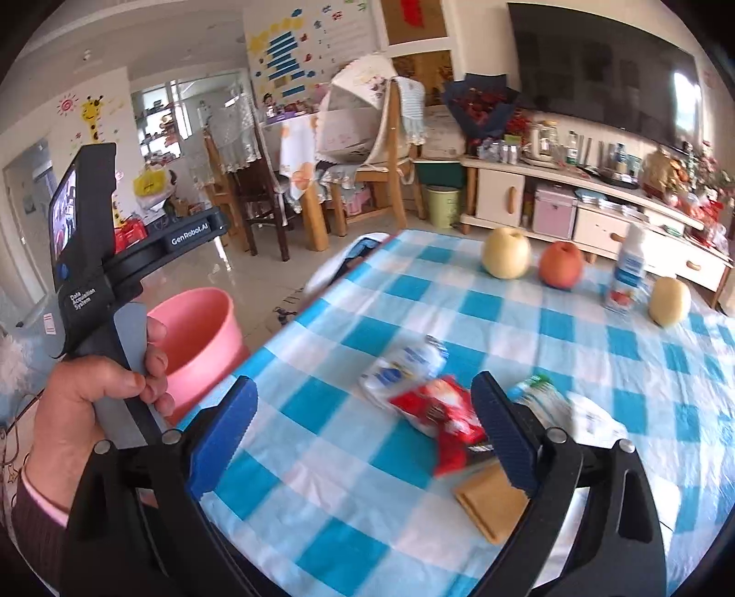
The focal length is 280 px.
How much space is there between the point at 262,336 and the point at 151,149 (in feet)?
12.378

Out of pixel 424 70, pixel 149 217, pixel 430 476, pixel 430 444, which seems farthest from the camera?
pixel 149 217

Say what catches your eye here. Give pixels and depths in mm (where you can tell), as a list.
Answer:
- table (536,325): 320 mm
- small bottle (630,276)
- red apple (561,265): 344 mm
- bucket (202,331): 438 mm
- red wrapper (441,413): 214 mm

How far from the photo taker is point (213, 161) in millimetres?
1376

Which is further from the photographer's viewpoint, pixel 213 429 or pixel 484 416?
pixel 484 416

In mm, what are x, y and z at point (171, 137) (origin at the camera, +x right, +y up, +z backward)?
(-2800, 2361, -2870)

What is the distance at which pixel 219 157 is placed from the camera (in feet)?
4.311

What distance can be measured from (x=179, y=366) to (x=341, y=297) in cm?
32.5

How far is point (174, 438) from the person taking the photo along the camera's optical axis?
0.065 meters

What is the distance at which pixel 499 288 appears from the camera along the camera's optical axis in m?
0.394

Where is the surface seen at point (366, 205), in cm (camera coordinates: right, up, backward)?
(2.5, 70.5, -202.8)

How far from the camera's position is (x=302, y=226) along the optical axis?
2009 millimetres

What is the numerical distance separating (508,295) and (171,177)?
354.1cm

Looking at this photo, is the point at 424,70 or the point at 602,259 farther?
the point at 424,70

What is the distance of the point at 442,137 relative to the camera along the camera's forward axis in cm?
141.1

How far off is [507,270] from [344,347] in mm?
267

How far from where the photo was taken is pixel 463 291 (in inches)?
15.75

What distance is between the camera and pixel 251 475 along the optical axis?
0.214m
